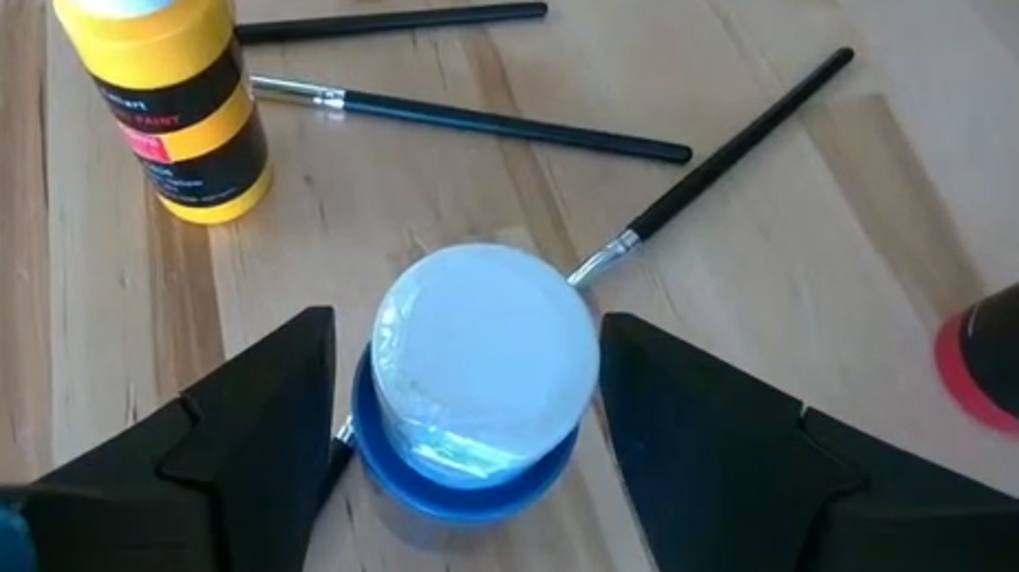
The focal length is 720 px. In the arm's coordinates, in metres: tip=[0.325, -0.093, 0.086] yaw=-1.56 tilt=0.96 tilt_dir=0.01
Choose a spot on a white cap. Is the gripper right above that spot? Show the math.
White cap: at (479, 369)
Going straight down, the gripper lands at: (471, 355)
Gap right in the picture ≈ -0.002 m
Gap up in the picture ≈ -0.014 m
Picture right, in the arm's axes = (cos(yaw), sin(yaw)) = (cos(-1.56), sin(-1.56)) = (0.011, -1.000)
Picture up, in the arm's axes = (-sin(yaw), cos(yaw)) = (1.000, 0.011)
Move = gap right · picture right + gap up · picture up = -0.002 · (0.011, -1.000) + (-0.014) · (1.000, 0.011) = (-0.014, 0.002) m
Target = tip + move = (0.325, -0.093) + (-0.014, 0.002) = (0.311, -0.091) m
Length of the move = √((-0.014)² + 0.002²) = 0.014 m
Lined up (within 0.02 m)? 0.014 < 0.02, so yes
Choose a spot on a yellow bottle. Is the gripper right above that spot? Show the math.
Yellow bottle: at (148, 49)
Going straight down, the gripper lands at: (471, 355)
Gap right in the picture ≈ -0.060 m
Gap up in the picture ≈ 0.062 m
Picture right, in the arm's axes = (cos(yaw), sin(yaw)) = (cos(-1.56), sin(-1.56)) = (0.011, -1.000)
Picture up, in the arm's axes = (-sin(yaw), cos(yaw)) = (1.000, 0.011)
Move = gap right · picture right + gap up · picture up = -0.060 · (0.011, -1.000) + 0.062 · (1.000, 0.011) = (0.061, 0.061) m
Target = tip + move = (0.325, -0.093) + (0.061, 0.061) = (0.386, -0.032) m
Length of the move = √(0.061² + 0.061²) = 0.086 m
Lined up (within 0.02 m)? 0.086 ≥ 0.02, so no
